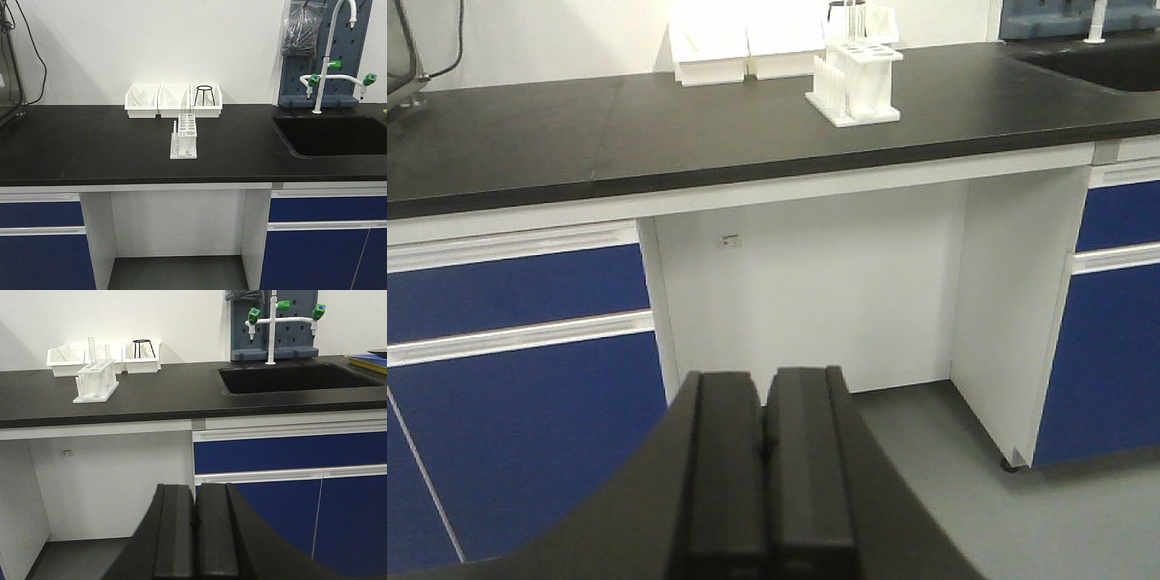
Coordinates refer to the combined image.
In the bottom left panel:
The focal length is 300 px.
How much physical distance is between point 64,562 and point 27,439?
0.55 metres

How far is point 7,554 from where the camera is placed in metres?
1.07

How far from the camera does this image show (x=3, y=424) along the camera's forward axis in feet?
2.65

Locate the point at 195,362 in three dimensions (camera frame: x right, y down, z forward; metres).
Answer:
(0.007, -0.321, 1.517)

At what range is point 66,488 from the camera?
4.347 feet

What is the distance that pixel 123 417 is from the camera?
811 millimetres

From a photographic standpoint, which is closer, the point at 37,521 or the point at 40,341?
the point at 37,521

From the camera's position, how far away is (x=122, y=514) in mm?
1385

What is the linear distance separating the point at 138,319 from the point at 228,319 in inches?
16.89

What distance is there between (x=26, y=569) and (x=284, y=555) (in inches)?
56.17

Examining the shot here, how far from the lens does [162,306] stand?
1.42m

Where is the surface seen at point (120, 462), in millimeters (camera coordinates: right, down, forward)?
(-318, 162, 1290)

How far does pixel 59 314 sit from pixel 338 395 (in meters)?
1.25

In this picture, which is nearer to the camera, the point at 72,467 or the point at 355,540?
the point at 355,540

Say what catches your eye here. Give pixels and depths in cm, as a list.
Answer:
- tube (91, 350): 100.7 cm

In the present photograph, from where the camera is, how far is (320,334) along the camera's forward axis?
1.50m

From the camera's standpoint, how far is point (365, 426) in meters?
0.86

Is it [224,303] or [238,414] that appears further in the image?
[224,303]
